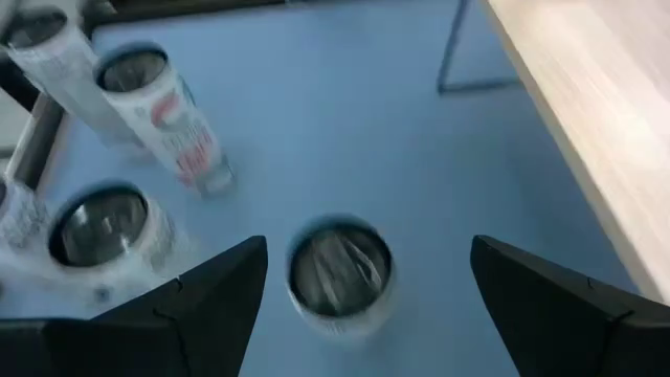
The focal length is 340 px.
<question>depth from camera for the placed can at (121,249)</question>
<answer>195 mm</answer>
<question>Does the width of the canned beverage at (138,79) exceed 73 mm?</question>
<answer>no</answer>
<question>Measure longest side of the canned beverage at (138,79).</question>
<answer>167 mm</answer>
